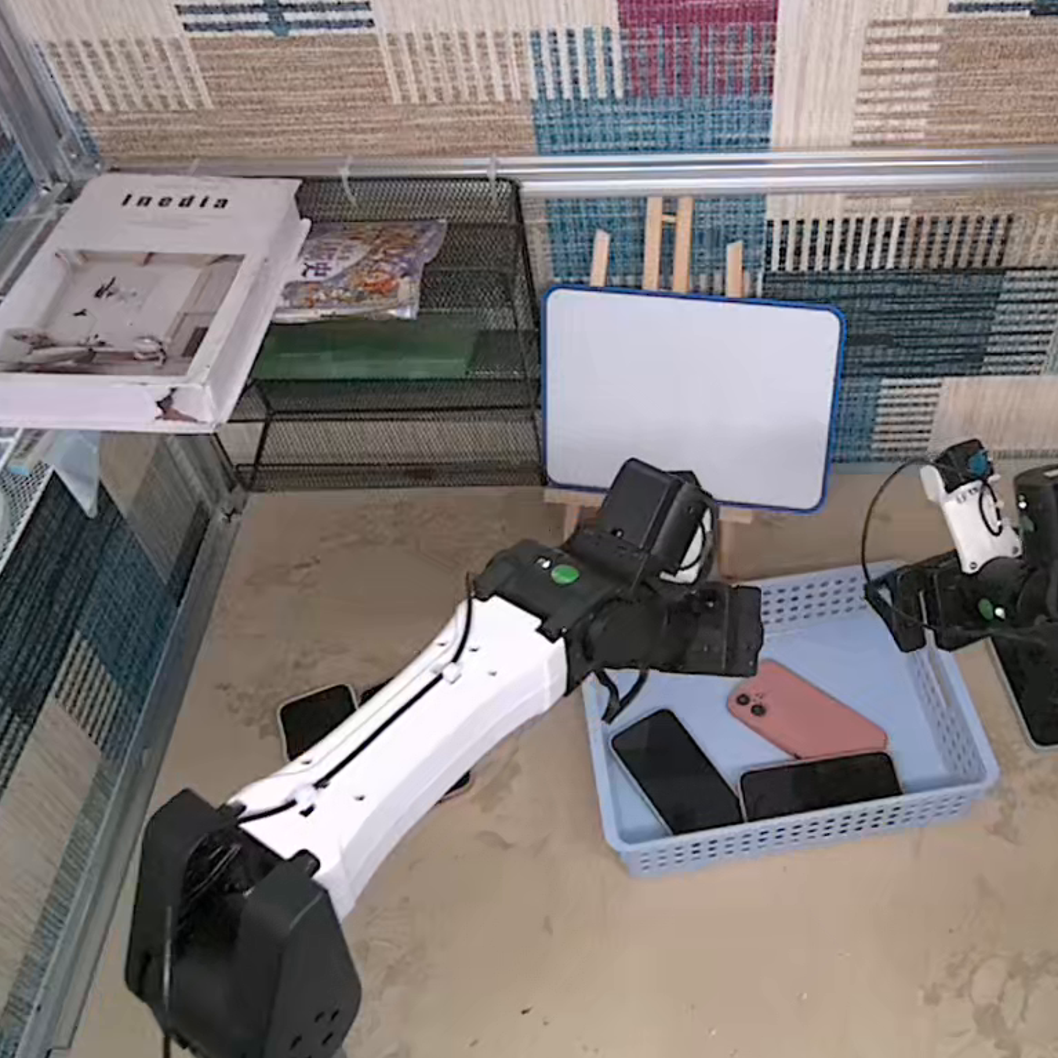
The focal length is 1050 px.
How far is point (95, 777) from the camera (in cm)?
100.4
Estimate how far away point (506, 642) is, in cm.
55.4
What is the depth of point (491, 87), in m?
0.908
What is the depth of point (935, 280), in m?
1.083
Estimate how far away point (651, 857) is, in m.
0.883
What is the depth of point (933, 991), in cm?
85.8
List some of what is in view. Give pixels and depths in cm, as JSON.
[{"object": "white book box", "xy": [151, 298], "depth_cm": 76.7}, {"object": "colourful snack packet", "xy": [357, 266], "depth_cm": 86.5}, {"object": "black wire rack", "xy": [442, 395], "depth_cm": 117.1}]
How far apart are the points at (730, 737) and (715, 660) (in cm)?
28.1
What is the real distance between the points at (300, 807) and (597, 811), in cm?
42.2
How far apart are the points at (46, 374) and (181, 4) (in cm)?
35.2
